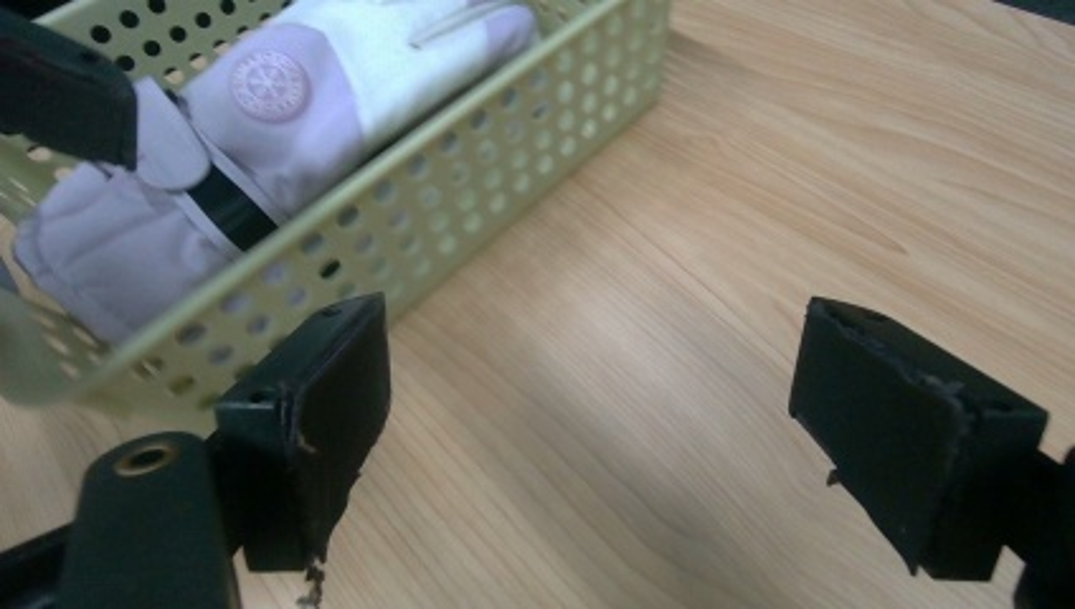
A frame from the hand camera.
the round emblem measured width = 30 mm
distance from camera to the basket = 206 mm
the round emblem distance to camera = 223 mm
